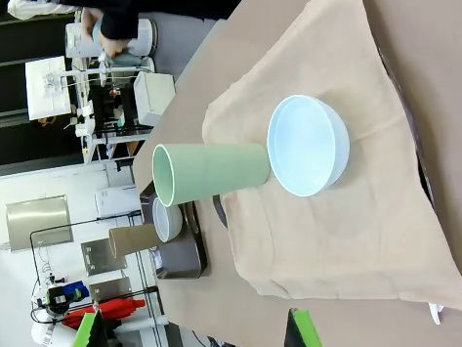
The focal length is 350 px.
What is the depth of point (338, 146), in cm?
31.9
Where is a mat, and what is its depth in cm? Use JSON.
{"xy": [343, 227], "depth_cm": 39.0}
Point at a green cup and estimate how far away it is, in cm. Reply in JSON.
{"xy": [211, 172], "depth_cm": 46.3}
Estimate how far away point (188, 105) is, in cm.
74.5
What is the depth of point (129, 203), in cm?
501.5
